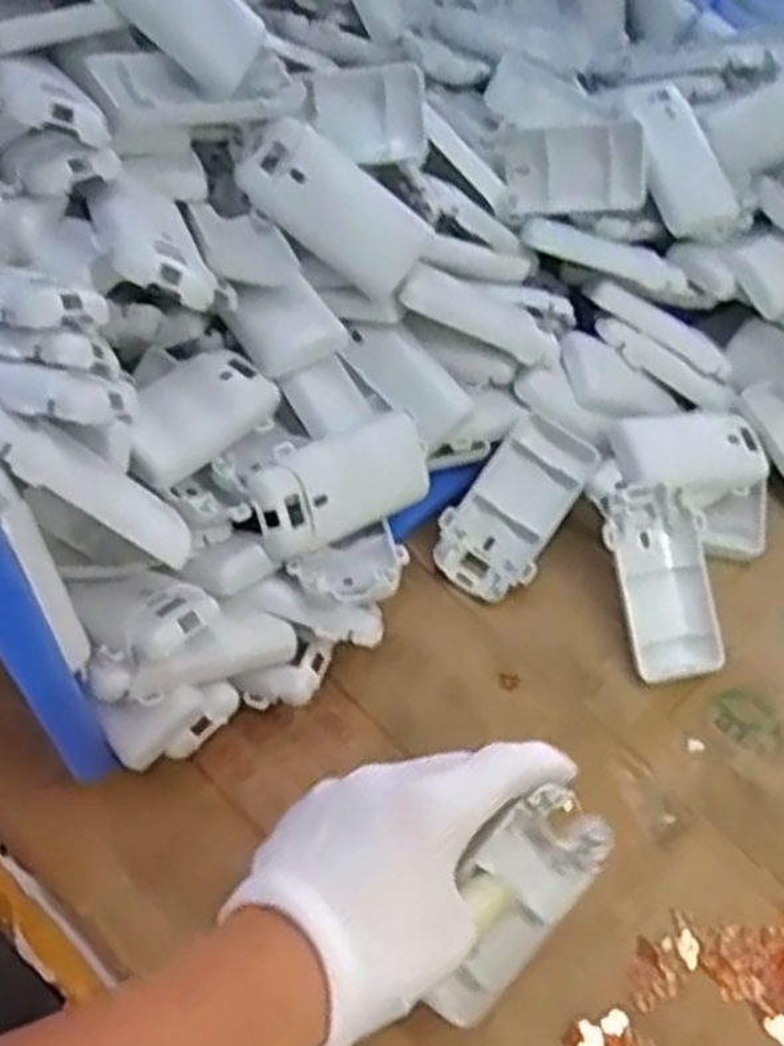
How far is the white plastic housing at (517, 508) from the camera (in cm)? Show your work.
Edge pixels: (559, 425), (460, 590)
Real size ≈ 9.9 cm
Size in pixels = √((559 − 460)² + (590 − 425)²) = 192 px
Focal length ≈ 1050 px
Depth = focal length × real size ÷ size in pixels = 1050 × 9.9 ÷ 192 = 54.1 cm
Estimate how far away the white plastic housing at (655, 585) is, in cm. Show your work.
Edge pixels: (637, 485), (686, 679)
Real size ≈ 10.0 cm
Size in pixels = √((686 − 637)² + (679 − 485)²) = 200 px
Depth = focal length × real size ÷ size in pixels = 1050 × 10.0 ÷ 200 = 52.5 cm
